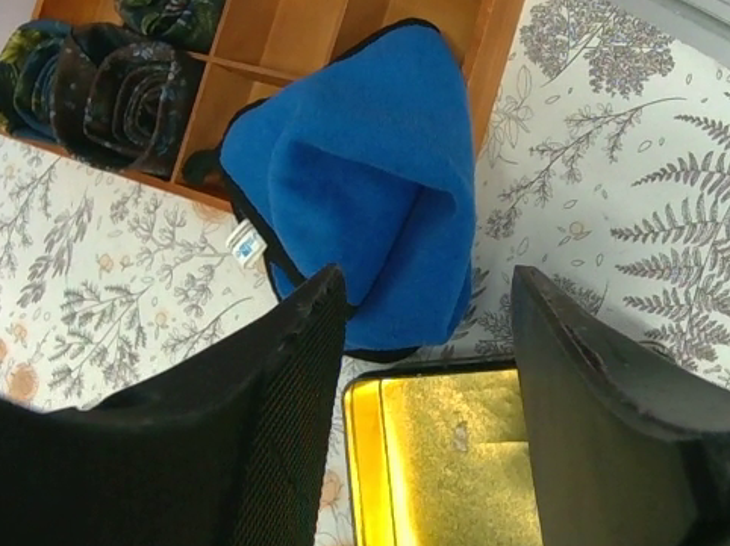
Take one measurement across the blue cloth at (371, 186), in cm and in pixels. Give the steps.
Physical size ≈ 14.3 cm
Opposite edges: (318, 73), (444, 342)
Size in the image = √((444 − 318)² + (342 − 73)²) = 297 px
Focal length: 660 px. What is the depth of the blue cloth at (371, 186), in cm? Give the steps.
Distance = focal length × physical size ÷ size in the image = 660 × 14.3 ÷ 297 = 31.8 cm
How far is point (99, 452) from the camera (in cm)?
4.4
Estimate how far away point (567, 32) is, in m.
0.385
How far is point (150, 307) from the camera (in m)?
0.466
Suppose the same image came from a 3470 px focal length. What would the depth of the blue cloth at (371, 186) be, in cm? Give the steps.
Distance = focal length × physical size ÷ size in the image = 3470 × 14.3 ÷ 297 = 167.1 cm
